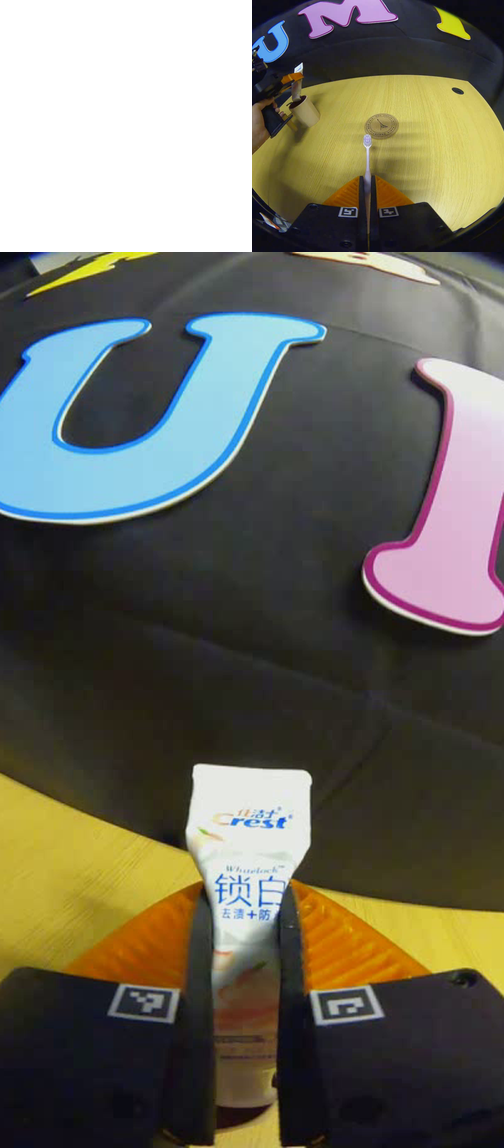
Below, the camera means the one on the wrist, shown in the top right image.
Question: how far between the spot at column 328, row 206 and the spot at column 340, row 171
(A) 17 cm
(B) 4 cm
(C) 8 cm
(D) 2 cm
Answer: (A)

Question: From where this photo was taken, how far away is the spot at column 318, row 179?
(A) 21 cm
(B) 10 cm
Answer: (A)

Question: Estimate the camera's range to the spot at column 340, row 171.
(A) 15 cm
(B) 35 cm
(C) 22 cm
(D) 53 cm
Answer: (C)

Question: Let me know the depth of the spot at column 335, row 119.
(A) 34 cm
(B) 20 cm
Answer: (A)

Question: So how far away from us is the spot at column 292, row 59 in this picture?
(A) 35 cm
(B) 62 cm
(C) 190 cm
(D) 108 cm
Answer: (A)

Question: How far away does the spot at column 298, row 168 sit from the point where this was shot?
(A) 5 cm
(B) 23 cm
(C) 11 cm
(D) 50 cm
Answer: (B)

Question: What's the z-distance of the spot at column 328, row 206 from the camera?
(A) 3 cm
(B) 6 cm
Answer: (B)

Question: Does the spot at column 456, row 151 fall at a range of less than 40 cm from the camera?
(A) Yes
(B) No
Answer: (A)

